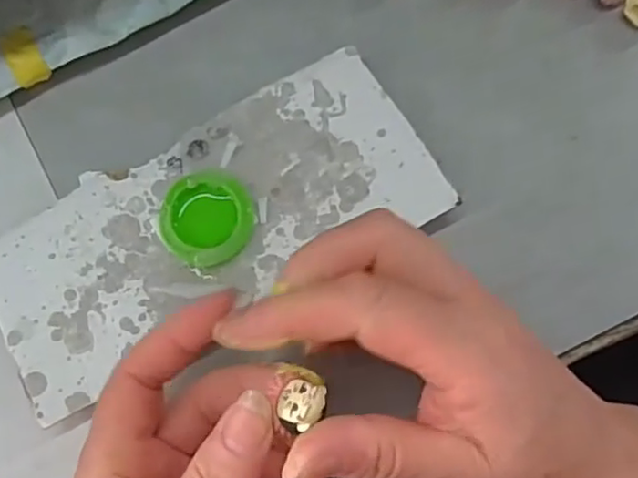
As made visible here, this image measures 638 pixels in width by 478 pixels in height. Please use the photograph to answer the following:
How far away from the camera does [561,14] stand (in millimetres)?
306

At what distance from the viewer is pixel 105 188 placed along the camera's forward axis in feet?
0.868

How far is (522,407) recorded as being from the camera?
18.5 centimetres

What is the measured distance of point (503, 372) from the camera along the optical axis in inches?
7.27

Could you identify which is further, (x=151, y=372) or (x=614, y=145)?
(x=614, y=145)

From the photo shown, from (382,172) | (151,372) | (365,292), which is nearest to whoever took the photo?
(365,292)

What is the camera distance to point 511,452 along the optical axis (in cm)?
18.9

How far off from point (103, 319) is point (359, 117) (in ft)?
0.451

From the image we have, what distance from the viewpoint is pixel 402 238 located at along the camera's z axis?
0.203 meters

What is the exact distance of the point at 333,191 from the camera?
0.266 metres

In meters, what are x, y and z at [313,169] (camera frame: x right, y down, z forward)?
(-0.004, -0.027, 0.268)

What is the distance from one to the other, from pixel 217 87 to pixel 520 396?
183 mm

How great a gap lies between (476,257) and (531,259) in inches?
0.89

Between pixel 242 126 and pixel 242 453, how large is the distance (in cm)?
14.6

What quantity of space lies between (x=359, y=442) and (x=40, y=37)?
23.0 centimetres

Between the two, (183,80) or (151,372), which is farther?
(183,80)

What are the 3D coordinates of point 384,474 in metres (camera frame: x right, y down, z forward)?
(0.019, 0.072, 0.182)

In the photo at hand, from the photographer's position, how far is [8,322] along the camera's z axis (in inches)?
9.71

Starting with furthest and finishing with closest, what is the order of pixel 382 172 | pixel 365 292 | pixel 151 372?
1. pixel 382 172
2. pixel 151 372
3. pixel 365 292

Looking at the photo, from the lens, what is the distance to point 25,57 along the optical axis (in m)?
0.280

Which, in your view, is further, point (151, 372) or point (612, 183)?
point (612, 183)

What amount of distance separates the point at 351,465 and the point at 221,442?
4.0cm

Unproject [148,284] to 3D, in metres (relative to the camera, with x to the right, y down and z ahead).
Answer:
(-0.072, 0.020, 0.252)
